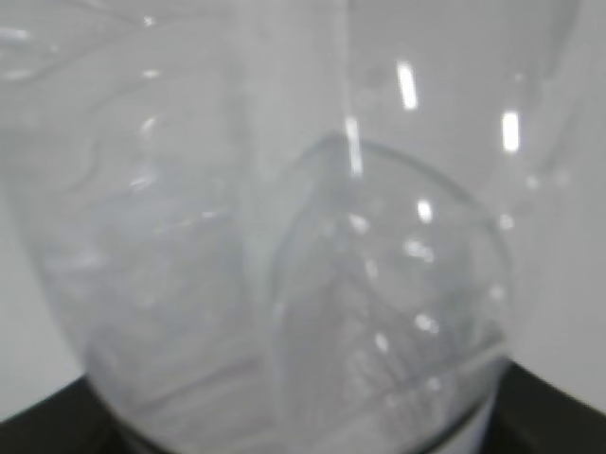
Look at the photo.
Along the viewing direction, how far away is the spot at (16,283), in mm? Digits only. 353
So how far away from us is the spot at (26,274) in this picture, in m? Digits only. 0.359
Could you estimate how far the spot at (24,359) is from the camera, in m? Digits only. 0.357
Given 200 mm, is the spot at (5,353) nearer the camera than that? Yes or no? no
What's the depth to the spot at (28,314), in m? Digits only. 0.366
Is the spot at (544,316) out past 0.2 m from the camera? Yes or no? yes
